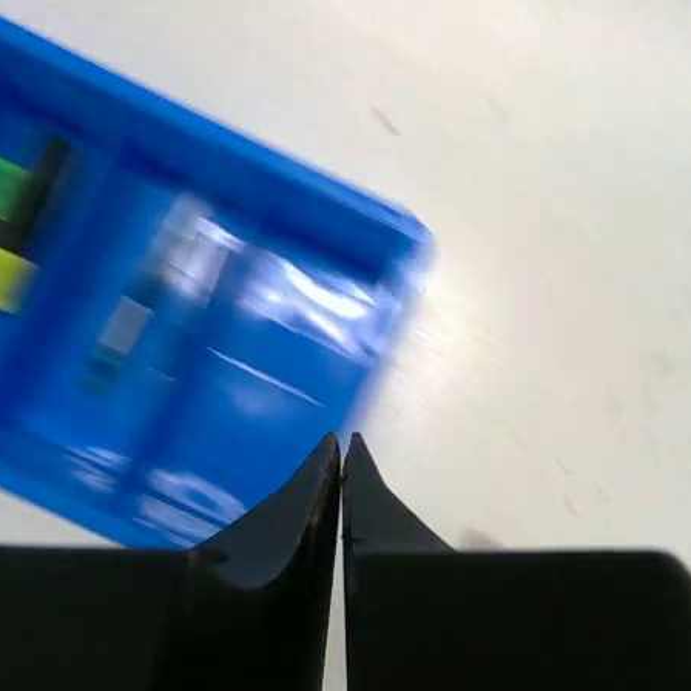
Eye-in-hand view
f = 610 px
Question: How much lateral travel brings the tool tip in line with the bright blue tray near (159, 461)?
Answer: left 11.8 centimeters

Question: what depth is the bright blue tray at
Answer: 35.9 centimeters

